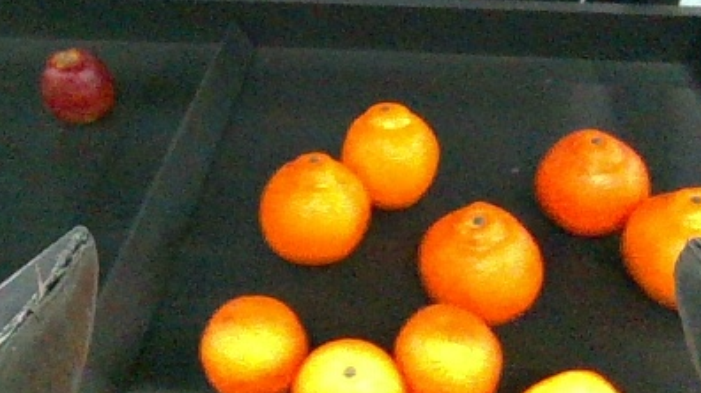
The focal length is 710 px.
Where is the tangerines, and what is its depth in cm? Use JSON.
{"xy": [478, 261], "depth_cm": 54.0}
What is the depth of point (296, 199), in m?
0.599
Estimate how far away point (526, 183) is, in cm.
70.9
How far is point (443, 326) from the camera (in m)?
0.495
